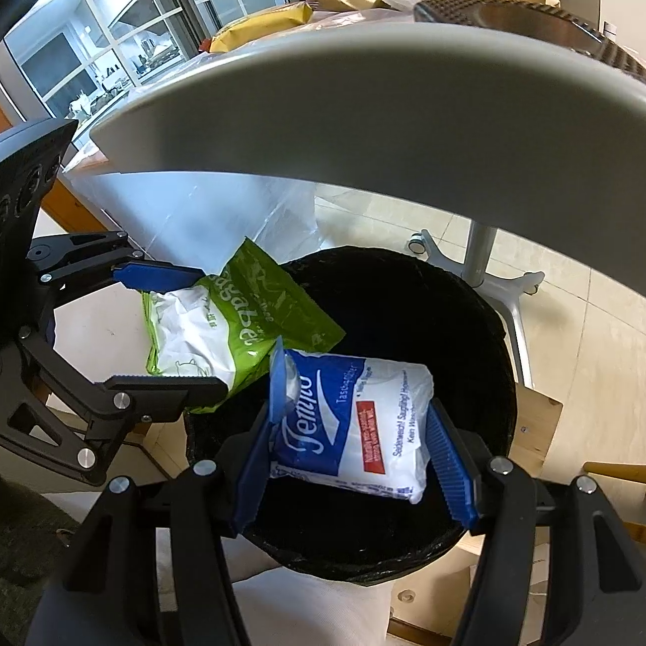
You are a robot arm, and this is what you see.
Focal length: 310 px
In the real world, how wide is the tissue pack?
roughly 53 millimeters
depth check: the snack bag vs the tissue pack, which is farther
the snack bag
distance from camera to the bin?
roughly 227 millimeters
